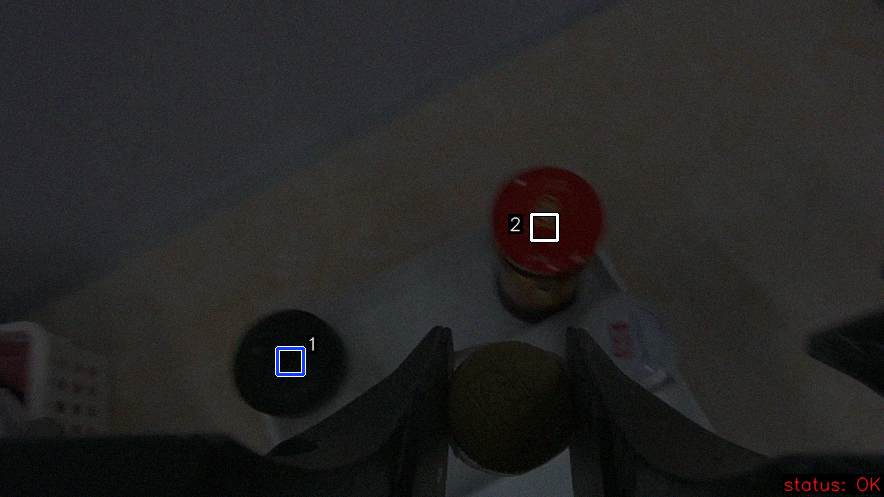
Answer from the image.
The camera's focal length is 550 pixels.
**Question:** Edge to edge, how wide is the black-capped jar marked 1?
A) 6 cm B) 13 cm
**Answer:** A)

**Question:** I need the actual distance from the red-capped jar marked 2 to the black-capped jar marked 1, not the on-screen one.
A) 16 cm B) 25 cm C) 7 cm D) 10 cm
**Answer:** A)

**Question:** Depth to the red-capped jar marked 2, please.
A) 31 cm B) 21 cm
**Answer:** A)

